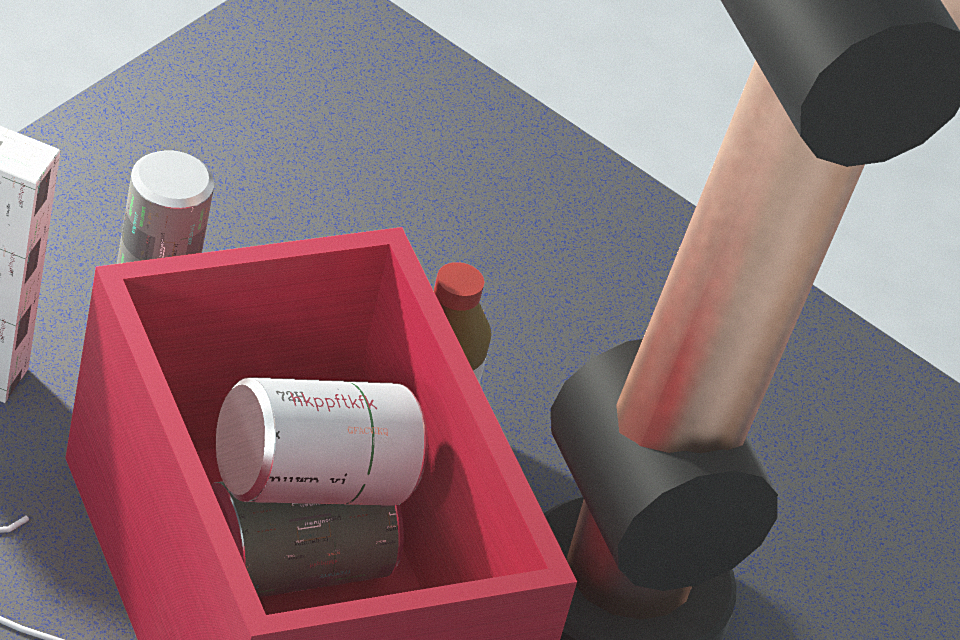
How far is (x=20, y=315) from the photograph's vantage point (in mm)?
2570

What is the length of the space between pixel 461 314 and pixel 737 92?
1806 millimetres

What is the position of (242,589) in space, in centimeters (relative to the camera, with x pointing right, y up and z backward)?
(-13.4, -15.2, -231.2)

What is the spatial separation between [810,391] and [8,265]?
1.862 feet

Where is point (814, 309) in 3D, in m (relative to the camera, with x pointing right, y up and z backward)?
(0.231, 0.007, -2.818)

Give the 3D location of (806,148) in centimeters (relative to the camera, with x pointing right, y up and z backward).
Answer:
(18.2, 9.5, -227.6)

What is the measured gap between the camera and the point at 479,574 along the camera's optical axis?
246.8 cm

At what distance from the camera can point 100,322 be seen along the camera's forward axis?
2482 mm

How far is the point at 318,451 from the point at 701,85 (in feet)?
6.433

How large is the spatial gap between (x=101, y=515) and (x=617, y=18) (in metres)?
1.943

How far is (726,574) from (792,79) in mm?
459

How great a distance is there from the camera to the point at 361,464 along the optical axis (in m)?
2.443

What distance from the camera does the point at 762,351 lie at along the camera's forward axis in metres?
2.385

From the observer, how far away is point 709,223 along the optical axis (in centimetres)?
234.1

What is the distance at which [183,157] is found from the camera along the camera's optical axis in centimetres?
261.3

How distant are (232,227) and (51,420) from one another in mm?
229

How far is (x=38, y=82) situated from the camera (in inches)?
163.28

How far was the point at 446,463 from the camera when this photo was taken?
2495 mm
